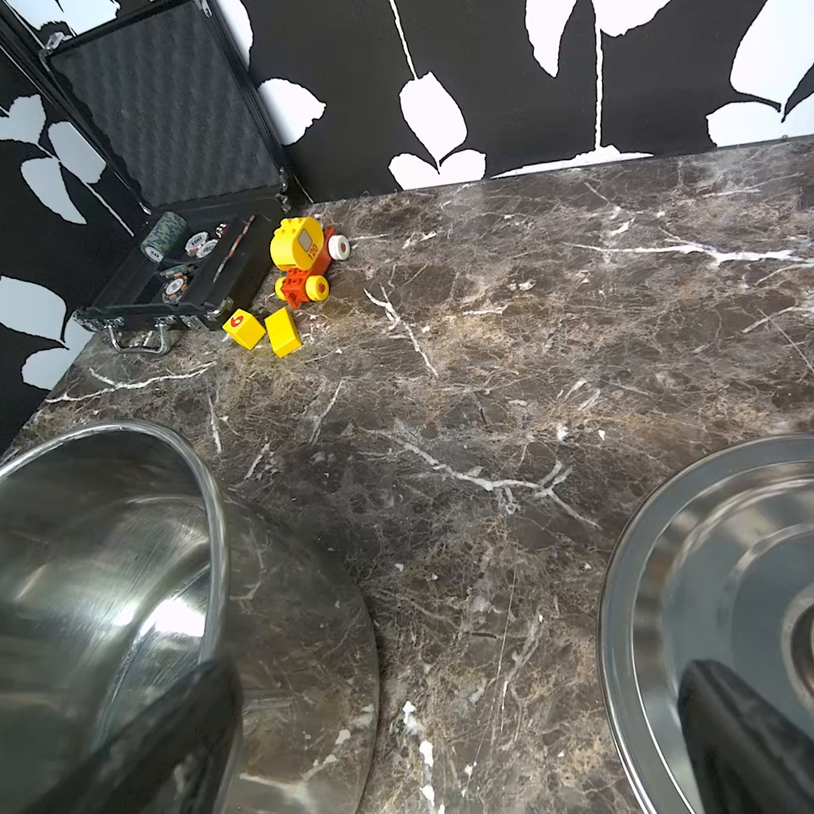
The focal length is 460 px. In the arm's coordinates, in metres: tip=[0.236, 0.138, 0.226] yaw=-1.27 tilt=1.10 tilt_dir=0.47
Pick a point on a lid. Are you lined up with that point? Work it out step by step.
Lid: pixel (795, 507)
Spot straight below the gripper: (571, 732)
Error right in the picture ≈ 0.150 m
Error up in the picture ≈ 0.108 m
Picture right, in the arm's axes = (cos(yaw), sin(yaw)) = (cos(-1.27), sin(-1.27)) = (0.296, -0.955)
Picture up, in the arm's axes = (-sin(yaw), cos(yaw)) = (0.955, 0.296)
Move = error right * picture right + error up * picture up = 0.150 * (0.296, -0.955) + 0.108 * (0.955, 0.296) = (0.148, -0.111) m
New position = tip + move = (0.236, 0.138) + (0.148, -0.111) = (0.384, 0.027) m
Length of the move = sqrt(0.148^2 + (-0.111)^2) = 0.185 m
Lined up (within 0.02 m)? 0.185 >= 0.02, so no
